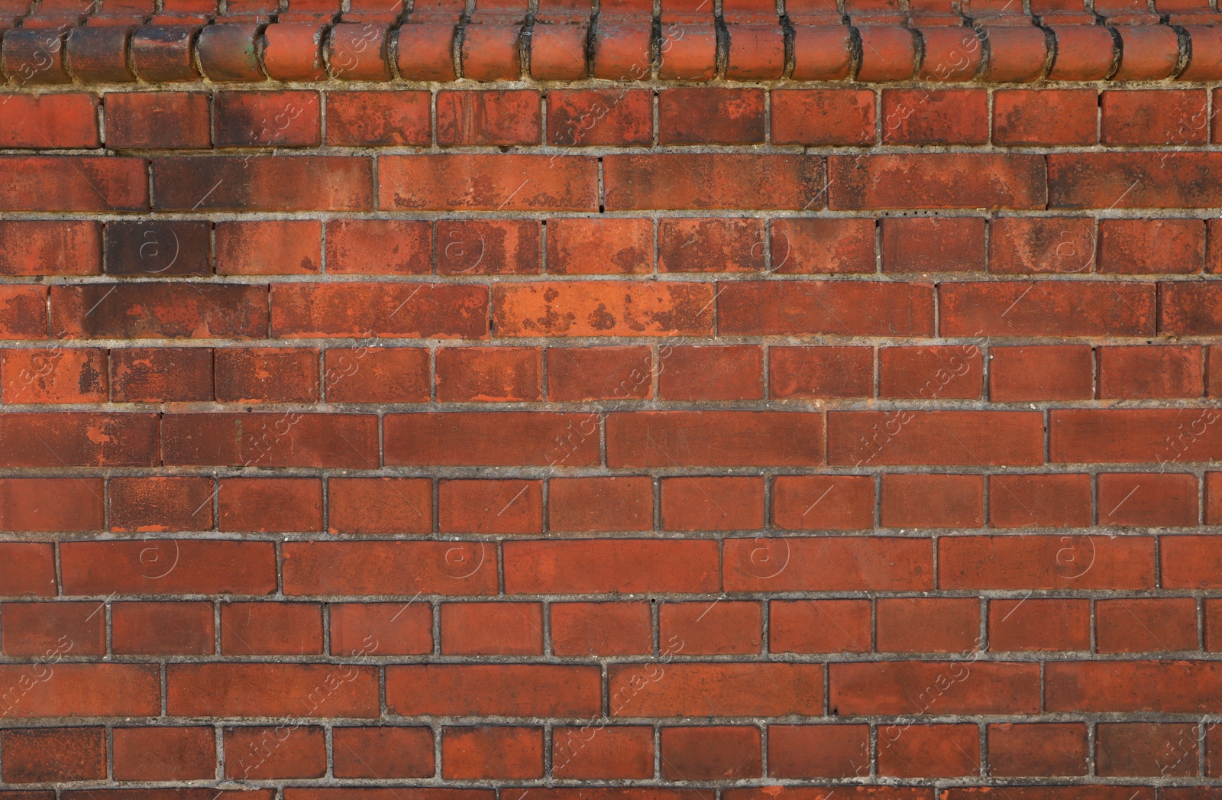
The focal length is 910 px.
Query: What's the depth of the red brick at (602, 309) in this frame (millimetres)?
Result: About 911 mm.
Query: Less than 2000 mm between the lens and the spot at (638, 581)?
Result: Yes.
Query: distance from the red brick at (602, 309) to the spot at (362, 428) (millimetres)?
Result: About 269 mm.
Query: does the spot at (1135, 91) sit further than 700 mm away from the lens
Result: Yes.
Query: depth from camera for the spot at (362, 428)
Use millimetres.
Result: About 915 mm.
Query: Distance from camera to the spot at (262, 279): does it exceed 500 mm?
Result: Yes.
